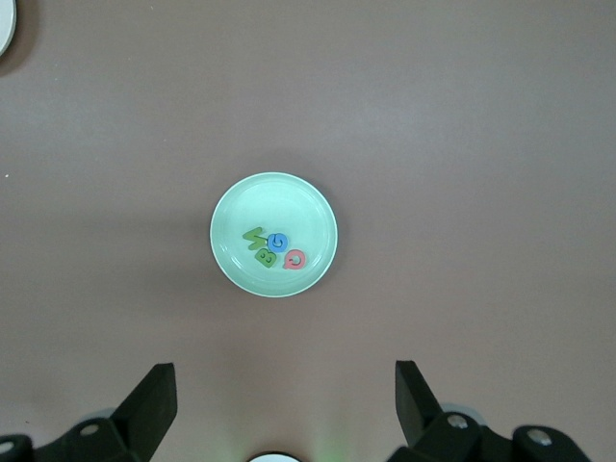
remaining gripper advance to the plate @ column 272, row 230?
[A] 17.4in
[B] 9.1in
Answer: [A] 17.4in
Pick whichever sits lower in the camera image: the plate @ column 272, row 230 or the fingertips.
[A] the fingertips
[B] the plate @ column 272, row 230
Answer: [A] the fingertips
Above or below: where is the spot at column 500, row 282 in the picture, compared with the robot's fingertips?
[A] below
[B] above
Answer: [B] above
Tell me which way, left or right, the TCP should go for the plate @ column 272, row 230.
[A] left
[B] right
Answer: [A] left
